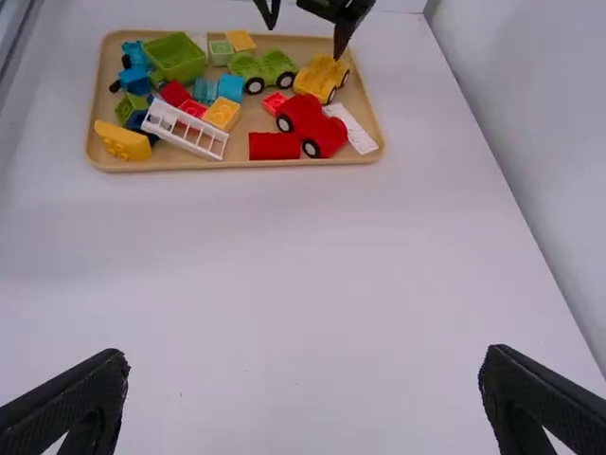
### Tell me how far into the scene the orange block at (222, 114) sits, measured from the camera. Measure in millimeters. Answer in a sentence.
That's 474 millimeters.

### The red slab at (275, 147) to the orange block at (222, 114), how far? Measure in millimeters. Tell me briefly.
Looks like 83 millimeters.

### How long would the white rack at (184, 129) be if I held it up to a ruler? Measure in millimeters. Tell me briefly.
Somewhere around 97 millimeters.

### How much does the red slab at (275, 147) measure along its longest side? Measure in millimeters. Tell me briefly.
Best guess, 64 millimeters.

